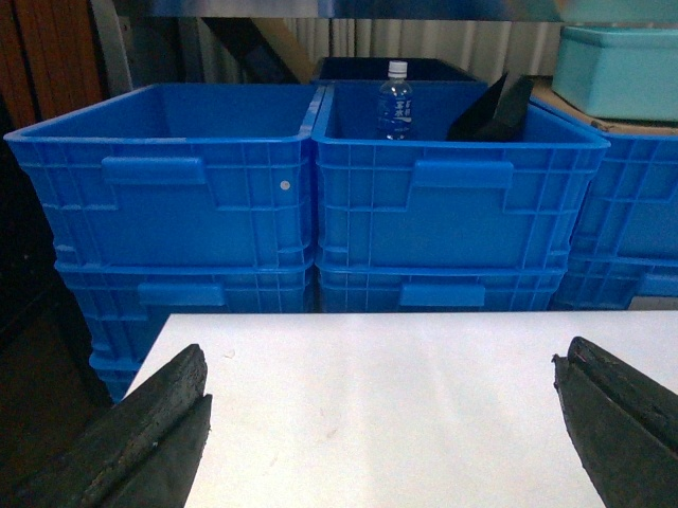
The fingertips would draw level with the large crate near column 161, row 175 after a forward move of 13.8 inches.
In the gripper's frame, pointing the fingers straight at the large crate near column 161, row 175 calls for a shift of 7.8 inches to the left and 2.9 inches down.
